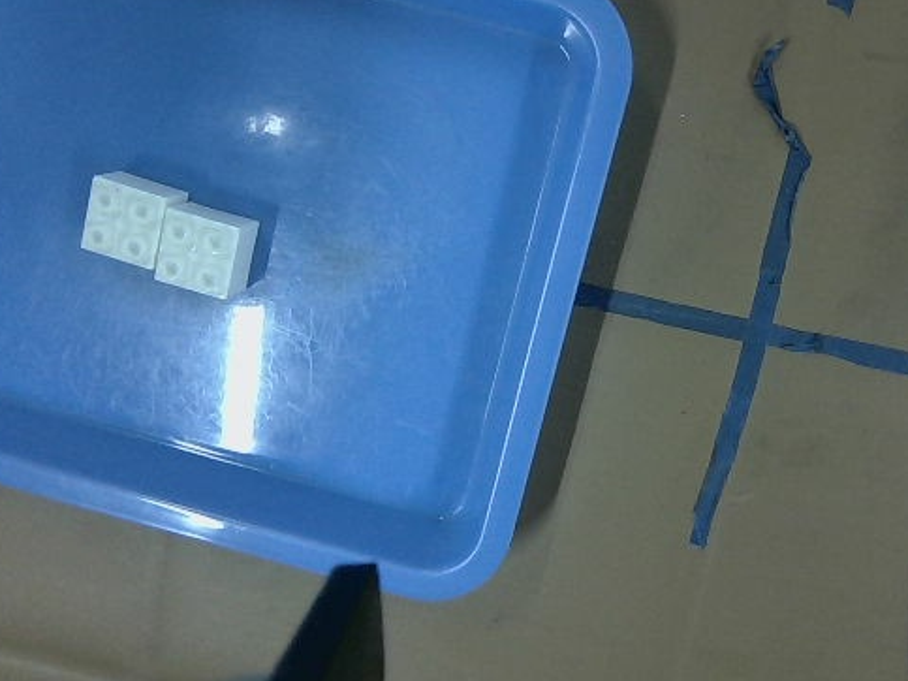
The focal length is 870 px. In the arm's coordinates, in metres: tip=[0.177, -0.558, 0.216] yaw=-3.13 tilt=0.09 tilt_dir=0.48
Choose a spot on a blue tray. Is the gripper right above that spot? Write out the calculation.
Blue tray: at (382, 93)
Spot straight below the gripper: (646, 333)
Gap right in the image ≈ -0.109 m
Gap up in the image ≈ 0.103 m
Image right, in the arm's axes = (cos(yaw), sin(yaw)) = (cos(-3.13), sin(-3.13)) = (-1.000, -0.012)
Image up, in the arm's axes = (-sin(yaw), cos(yaw)) = (0.012, -1.000)
Move = gap right × image right + gap up × image up = -0.109 × (-1.000, -0.012) + 0.103 × (0.012, -1.000) = (0.110, -0.102) m
Goal = tip + move = (0.177, -0.558) + (0.110, -0.102) = (0.287, -0.660) m
Length of the move = √(0.110² + (-0.102)²) = 0.150 m
Lined up (within 0.02 m)? 0.150 ≥ 0.02, so no
